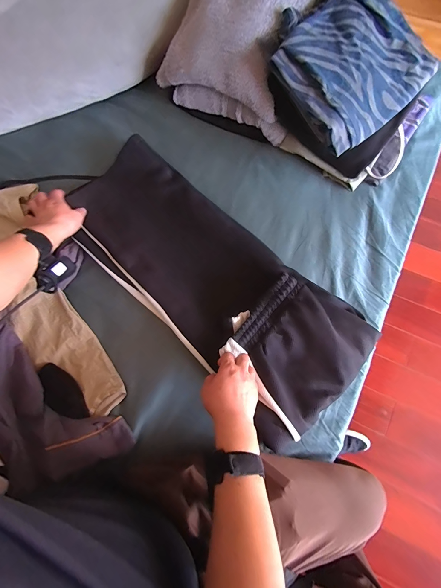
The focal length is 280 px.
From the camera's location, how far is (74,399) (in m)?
0.502

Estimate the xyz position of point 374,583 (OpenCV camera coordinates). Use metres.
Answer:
(0.269, 0.507, 0.489)

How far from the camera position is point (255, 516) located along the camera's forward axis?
0.955ft

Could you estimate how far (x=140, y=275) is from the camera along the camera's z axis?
572 millimetres

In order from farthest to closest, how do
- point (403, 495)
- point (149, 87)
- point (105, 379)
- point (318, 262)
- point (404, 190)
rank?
1. point (403, 495)
2. point (149, 87)
3. point (404, 190)
4. point (318, 262)
5. point (105, 379)

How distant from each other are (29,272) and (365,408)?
3.325 feet

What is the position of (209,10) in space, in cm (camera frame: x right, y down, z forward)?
(-2.2, -54.6, 53.8)

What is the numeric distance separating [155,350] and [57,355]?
0.609 feet

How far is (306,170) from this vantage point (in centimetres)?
63.7

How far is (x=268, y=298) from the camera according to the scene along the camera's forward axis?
50.2 cm

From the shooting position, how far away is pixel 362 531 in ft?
1.405

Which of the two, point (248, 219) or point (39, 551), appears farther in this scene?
point (248, 219)

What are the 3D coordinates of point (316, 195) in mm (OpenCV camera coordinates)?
(214, -219, 623)

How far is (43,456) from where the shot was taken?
1.491 feet

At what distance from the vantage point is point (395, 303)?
1.045 metres

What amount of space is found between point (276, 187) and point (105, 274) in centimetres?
41.8

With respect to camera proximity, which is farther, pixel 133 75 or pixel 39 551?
pixel 133 75

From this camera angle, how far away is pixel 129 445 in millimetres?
485

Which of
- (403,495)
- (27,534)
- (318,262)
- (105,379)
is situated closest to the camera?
(27,534)

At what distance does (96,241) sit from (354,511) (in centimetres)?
65.5

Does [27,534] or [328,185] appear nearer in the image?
[27,534]

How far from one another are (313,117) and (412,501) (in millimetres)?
1056

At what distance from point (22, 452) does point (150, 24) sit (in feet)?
2.876
